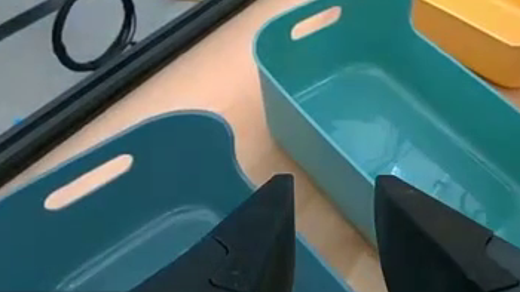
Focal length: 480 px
Query: Which side edge of the frame is the light teal bin near (415, 138) closest to: right or left?
Result: right
Query: With the gripper at the image centre, which of its sides is more likely to bump the light teal bin near (415, 138), right or left?
Result: right
